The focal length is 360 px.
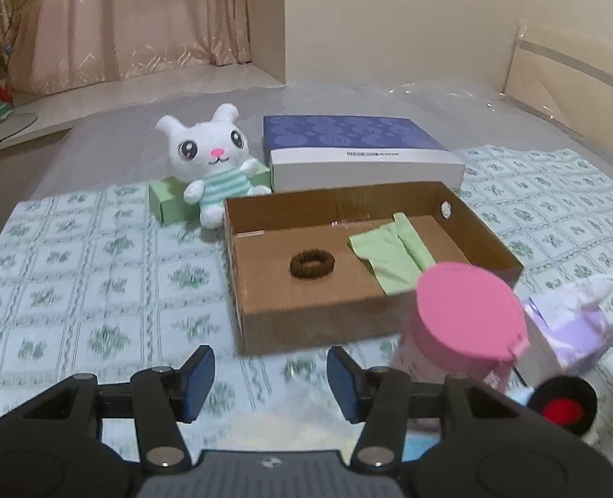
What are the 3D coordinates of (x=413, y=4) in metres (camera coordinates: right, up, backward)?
(0.485, 1.045, -1.231)

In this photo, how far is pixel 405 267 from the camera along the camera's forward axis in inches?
18.16

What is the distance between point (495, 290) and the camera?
0.831 feet

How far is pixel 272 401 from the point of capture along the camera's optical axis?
0.308m

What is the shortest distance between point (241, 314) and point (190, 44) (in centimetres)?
192.4

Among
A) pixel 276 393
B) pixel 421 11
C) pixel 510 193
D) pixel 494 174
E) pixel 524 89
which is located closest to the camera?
pixel 276 393

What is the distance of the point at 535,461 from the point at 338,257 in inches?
16.89

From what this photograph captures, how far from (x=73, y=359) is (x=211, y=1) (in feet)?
6.286

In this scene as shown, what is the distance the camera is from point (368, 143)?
659 millimetres

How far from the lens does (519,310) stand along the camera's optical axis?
23.7cm

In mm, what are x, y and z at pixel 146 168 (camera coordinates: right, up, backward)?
(-322, 168, -670)

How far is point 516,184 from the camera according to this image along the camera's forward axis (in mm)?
700

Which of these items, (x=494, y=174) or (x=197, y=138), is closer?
(x=197, y=138)

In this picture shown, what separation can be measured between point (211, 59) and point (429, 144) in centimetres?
157.1

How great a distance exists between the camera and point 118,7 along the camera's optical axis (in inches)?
55.02

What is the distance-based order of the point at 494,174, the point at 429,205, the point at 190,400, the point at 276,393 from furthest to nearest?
the point at 494,174 → the point at 429,205 → the point at 276,393 → the point at 190,400

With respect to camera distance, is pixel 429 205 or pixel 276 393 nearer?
pixel 276 393

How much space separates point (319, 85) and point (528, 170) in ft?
2.683

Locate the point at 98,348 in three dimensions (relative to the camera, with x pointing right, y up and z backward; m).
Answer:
(-0.223, -0.106, -0.330)

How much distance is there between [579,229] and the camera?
0.576m

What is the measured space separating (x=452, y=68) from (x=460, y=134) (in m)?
0.813

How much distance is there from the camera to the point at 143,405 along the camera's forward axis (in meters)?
0.072

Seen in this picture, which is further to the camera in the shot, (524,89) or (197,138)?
(524,89)
